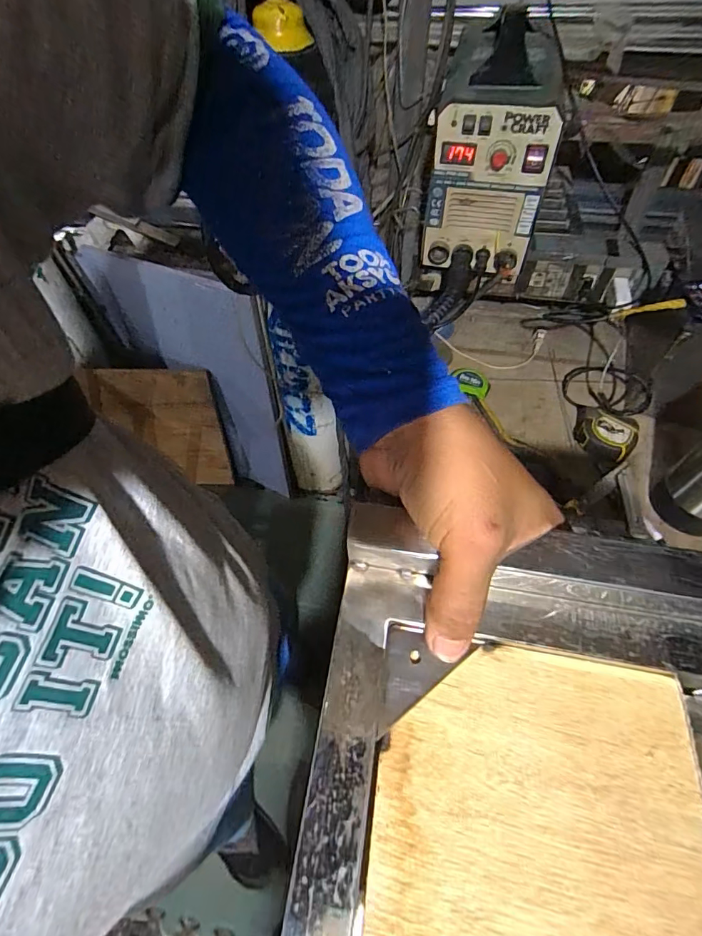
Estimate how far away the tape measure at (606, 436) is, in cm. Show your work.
Edges: (574, 427), (637, 444)
True size ~ 10.3 cm
Size in the image = sqrt((637 - 574)**2 + (444 - 427)**2) = 65 px
Focal length ~ 450 px
Distance = focal length * true size / size in the image = 450 * 10.3 / 65 = 71.3 cm
